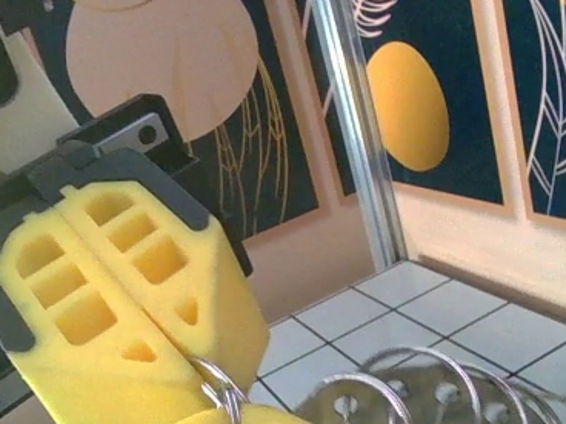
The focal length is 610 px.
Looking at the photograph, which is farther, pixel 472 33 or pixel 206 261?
pixel 472 33

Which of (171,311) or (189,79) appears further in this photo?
(189,79)

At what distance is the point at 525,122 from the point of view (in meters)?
0.67

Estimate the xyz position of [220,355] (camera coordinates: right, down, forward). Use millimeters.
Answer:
(-11, 26, 110)

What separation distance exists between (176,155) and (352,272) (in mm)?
798

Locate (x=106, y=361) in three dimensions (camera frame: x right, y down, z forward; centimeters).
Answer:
(-3.2, 2.7, 10.8)

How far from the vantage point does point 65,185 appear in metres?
0.14

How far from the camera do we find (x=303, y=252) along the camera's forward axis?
0.92 meters

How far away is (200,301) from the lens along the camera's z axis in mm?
116

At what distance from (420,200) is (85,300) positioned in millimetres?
803

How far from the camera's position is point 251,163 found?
866 mm

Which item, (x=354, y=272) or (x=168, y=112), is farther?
(x=354, y=272)

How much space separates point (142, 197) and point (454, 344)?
626 millimetres

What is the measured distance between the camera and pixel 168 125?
7.36 inches

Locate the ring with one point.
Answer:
(223, 384)

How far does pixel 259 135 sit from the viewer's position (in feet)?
2.83

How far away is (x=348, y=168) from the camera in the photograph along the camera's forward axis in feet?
3.07

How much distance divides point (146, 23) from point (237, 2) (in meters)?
0.13
